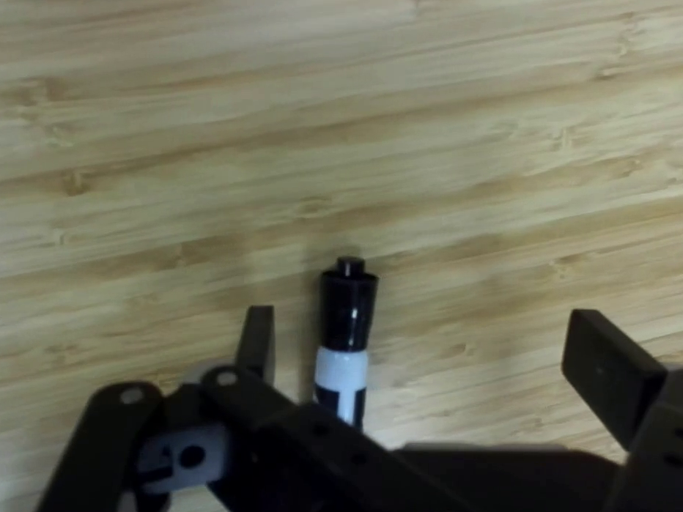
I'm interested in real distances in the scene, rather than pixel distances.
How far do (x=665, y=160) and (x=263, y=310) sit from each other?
157 millimetres

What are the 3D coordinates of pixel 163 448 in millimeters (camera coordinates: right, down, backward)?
(-36, 39, -107)

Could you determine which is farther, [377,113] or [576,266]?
[576,266]

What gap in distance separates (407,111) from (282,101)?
4.1cm

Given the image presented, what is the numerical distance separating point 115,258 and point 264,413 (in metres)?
0.091

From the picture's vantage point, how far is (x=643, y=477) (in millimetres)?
80

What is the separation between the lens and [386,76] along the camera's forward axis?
0.567 ft

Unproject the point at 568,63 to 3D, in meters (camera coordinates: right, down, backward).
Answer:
(0.077, -0.065, -0.185)

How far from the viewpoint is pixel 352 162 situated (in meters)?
0.175

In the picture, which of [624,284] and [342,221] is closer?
[342,221]

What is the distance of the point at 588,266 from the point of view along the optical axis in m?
0.201

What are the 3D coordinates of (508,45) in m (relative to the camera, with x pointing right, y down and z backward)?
(0.055, -0.069, -0.180)

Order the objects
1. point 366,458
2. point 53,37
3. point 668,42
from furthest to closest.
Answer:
point 668,42 → point 53,37 → point 366,458

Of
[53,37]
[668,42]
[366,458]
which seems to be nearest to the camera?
[366,458]

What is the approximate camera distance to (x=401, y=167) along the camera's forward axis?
179 millimetres

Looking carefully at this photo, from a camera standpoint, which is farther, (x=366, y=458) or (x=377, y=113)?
(x=377, y=113)

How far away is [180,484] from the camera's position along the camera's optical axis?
11.3 cm

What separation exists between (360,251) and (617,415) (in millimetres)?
87

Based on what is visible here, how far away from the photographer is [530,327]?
201 millimetres

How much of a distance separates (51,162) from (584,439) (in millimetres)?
214

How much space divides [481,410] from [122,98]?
0.163m

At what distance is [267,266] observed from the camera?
0.175 metres

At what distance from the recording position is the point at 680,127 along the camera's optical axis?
0.653 feet
